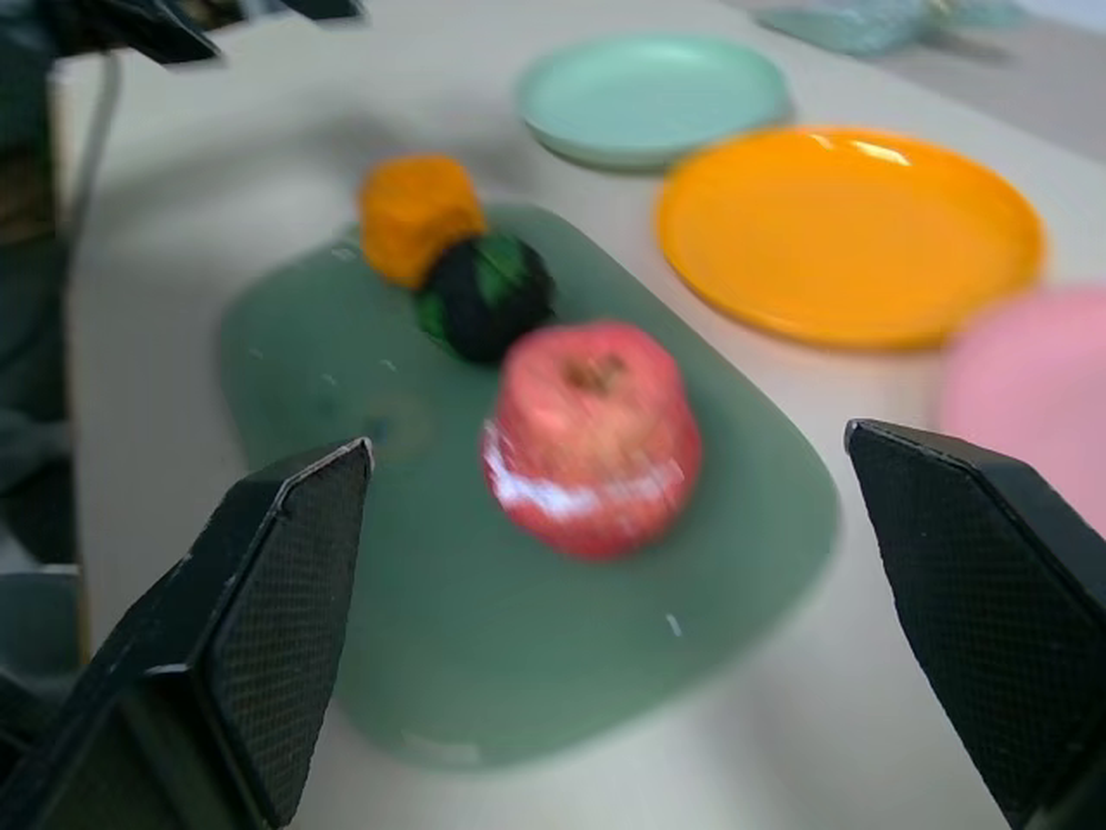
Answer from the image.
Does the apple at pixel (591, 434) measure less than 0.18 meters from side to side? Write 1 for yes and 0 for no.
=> 1
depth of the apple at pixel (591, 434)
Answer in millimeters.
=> 210 millimeters
